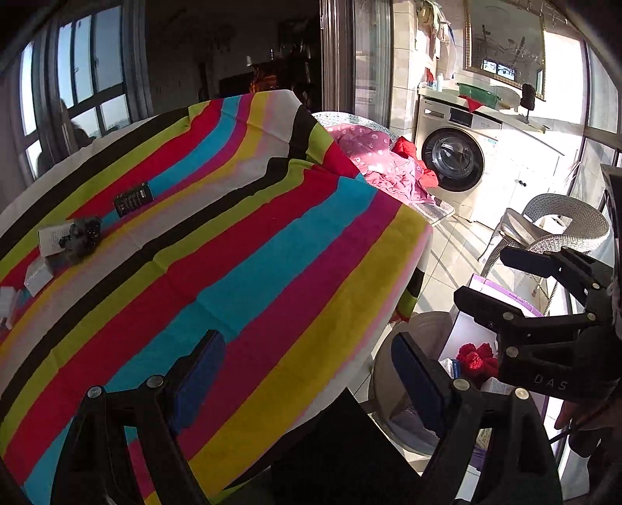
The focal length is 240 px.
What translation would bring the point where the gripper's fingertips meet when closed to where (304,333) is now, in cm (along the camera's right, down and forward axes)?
(-0.2, 1.7, 5.8)

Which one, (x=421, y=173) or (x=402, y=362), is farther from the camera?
(x=421, y=173)

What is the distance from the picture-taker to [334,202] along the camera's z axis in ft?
1.126

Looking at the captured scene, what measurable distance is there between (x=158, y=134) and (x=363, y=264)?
55.3cm

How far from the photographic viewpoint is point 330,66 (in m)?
0.789

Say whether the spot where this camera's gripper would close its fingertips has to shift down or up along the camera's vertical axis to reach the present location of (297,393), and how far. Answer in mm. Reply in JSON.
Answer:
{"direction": "down", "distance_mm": 54}

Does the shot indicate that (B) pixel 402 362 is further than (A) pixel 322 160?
No

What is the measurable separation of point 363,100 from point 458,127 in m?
0.672

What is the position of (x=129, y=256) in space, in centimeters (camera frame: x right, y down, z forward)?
(-24.9, -1.7, 26.9)

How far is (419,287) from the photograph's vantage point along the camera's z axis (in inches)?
14.64

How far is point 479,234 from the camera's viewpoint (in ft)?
4.649

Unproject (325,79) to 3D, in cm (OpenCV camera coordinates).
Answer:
(8.0, -84.9, 82.8)

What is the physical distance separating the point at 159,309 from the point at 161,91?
4572 millimetres

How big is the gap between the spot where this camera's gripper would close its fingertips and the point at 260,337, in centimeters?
7.0

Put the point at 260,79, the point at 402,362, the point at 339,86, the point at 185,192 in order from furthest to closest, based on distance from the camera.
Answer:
the point at 260,79 → the point at 339,86 → the point at 185,192 → the point at 402,362

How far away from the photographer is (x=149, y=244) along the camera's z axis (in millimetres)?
285

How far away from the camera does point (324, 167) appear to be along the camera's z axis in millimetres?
384

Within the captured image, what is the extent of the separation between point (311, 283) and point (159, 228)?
258 mm

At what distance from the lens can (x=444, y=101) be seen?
1.122 m

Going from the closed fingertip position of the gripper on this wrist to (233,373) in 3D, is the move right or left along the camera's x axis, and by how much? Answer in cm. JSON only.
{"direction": "left", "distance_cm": 5.5}

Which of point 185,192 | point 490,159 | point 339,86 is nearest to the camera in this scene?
point 185,192

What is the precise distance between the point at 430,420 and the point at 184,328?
199mm

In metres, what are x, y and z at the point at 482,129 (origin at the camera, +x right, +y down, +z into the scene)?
(1.127, -0.896, 1.036)

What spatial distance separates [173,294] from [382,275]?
8.46 inches

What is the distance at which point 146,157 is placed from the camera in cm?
42.5

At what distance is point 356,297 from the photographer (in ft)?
0.705
